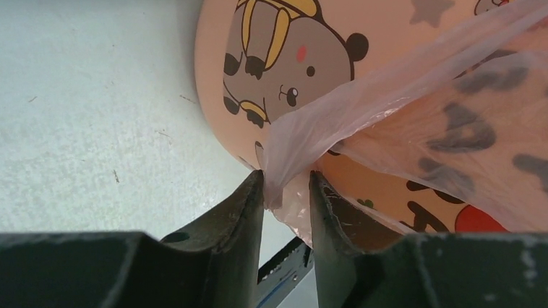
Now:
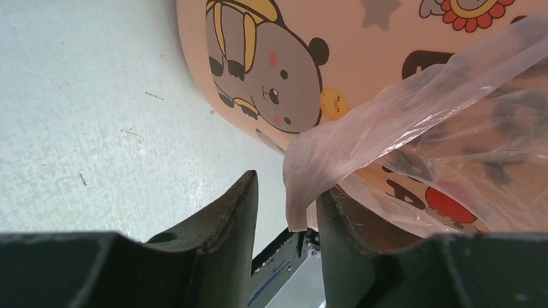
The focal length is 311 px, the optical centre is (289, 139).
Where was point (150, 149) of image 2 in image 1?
[178, 150]
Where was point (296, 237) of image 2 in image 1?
[303, 247]
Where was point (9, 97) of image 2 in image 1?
[62, 94]
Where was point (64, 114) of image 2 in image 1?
[107, 113]
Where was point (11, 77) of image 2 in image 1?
[65, 75]
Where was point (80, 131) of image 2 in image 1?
[119, 130]
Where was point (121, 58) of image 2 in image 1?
[161, 62]
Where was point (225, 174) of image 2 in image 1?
hidden
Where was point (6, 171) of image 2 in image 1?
[51, 164]
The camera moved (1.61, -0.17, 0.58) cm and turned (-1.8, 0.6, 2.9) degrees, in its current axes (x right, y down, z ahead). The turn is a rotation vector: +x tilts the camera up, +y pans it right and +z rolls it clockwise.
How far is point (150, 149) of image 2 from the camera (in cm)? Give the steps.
Match in image 1: (178, 150)
Lens distortion: small
Corrected for the turn = (178, 150) rotated by (1.8, -0.6, -2.9) degrees = (175, 146)
Parallax in x = 175 - 150 = 25 px
Pixels from centre = 175 - 289 = -114 px
Depth = (focal length * move right - pixels from centre * move ahead) / parallax = (311 * 1.61 - (-114) * 0.58) / 25 = (500.71 - (-66.12)) / 25 = 566.83 / 25 = 22.7 cm
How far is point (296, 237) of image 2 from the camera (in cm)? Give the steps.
Match in image 1: (303, 247)
Lens distortion: small
Corrected for the turn = (303, 247) rotated by (1.8, -0.6, -2.9) degrees = (305, 235)
Parallax in x = 305 - 296 = 9 px, too small to triangulate
Depth by eye ~ 53.2 cm
